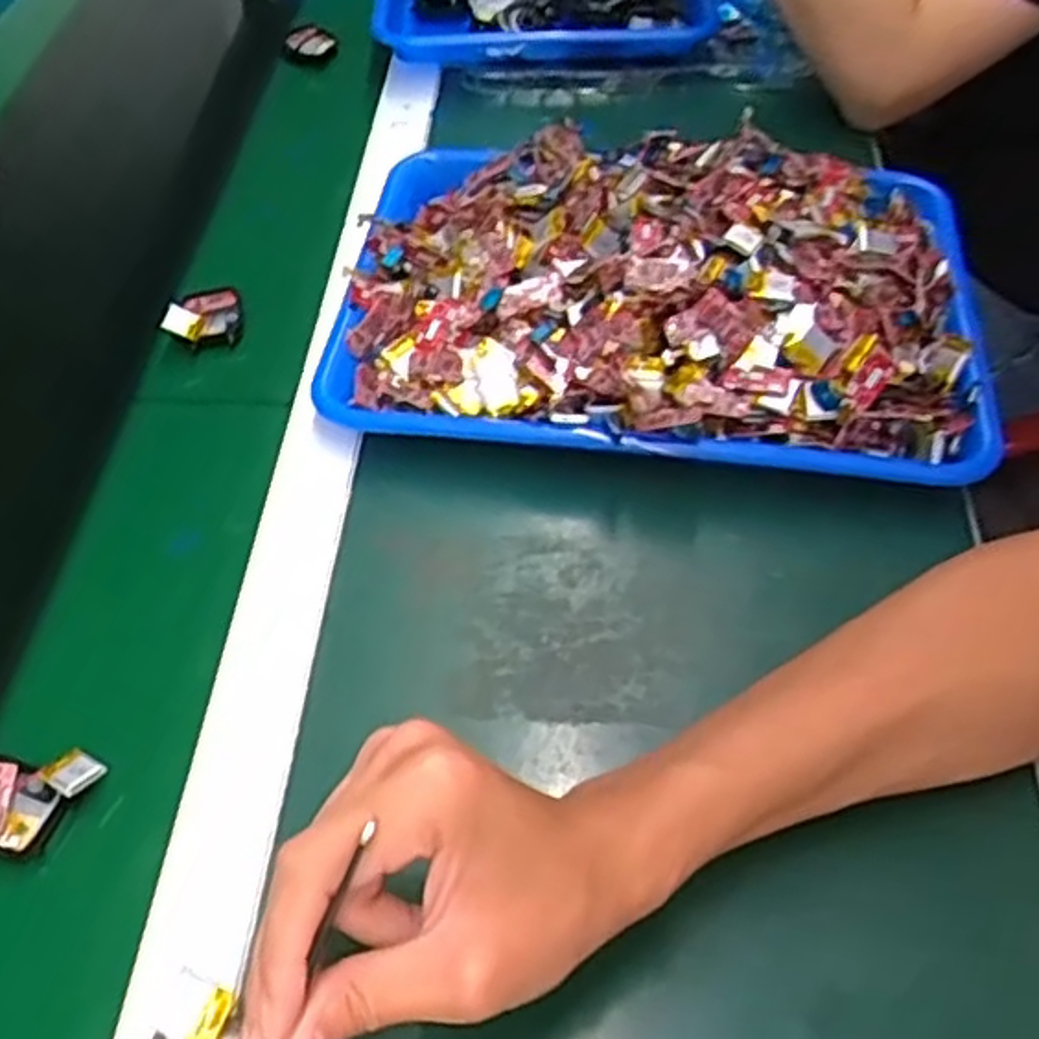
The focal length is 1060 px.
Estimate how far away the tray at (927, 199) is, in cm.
57.1
